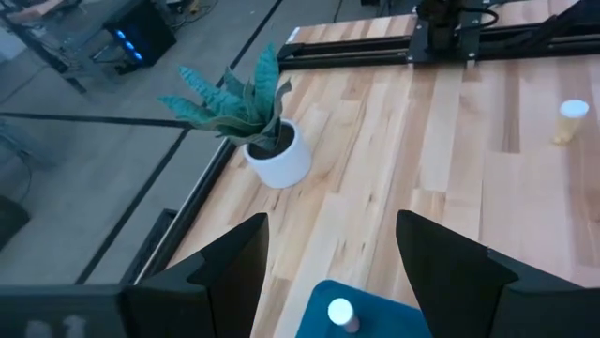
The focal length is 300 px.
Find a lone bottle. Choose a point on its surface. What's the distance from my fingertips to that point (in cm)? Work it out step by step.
Where the fingertips would meet: pixel (331, 225), depth: about 11.0 cm
Lone bottle: pixel (570, 119), depth: about 39.1 cm
Ahead = object depth - fingertip depth = 39.1 - 11.0 = 28.1 cm
Right of the fingertips: about 33.9 cm
Down from the fingertips: about -8.7 cm
Straight-line distance = sqrt(ahead^2 + right^2 + down^2) = sqrt(28.1^2 + 33.9^2 + (-8.7)^2) = 44.9 cm
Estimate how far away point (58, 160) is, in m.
2.595
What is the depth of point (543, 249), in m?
0.350
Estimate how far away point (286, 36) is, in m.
2.666
